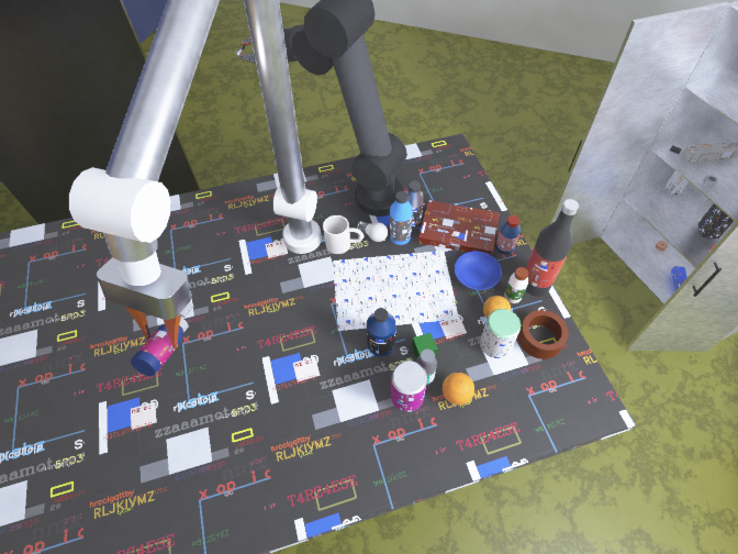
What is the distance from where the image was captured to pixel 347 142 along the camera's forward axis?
2.789m

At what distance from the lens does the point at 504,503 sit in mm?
1756

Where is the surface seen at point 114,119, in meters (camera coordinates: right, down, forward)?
(-0.924, -0.574, 1.905)

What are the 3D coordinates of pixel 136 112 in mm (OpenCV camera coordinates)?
(-287, -203, 646)

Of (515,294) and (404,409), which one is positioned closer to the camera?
(404,409)

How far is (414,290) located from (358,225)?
0.239 meters

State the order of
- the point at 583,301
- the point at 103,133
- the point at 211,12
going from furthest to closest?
1. the point at 583,301
2. the point at 103,133
3. the point at 211,12

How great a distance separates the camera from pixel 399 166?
4.448 feet

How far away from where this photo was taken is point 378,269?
4.408 ft

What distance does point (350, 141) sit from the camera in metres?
2.793

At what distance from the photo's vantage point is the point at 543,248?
1.150 metres

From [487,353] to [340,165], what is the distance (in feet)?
2.395

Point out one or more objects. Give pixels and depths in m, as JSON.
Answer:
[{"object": "bowl", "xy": [478, 270], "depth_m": 1.330}, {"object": "bottle", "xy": [550, 251], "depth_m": 1.137}]

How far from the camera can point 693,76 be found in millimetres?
1683

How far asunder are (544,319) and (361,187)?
2.019 feet

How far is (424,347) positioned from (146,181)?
2.365 ft

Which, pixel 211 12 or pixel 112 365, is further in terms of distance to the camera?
pixel 112 365

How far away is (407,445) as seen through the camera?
3.571 ft
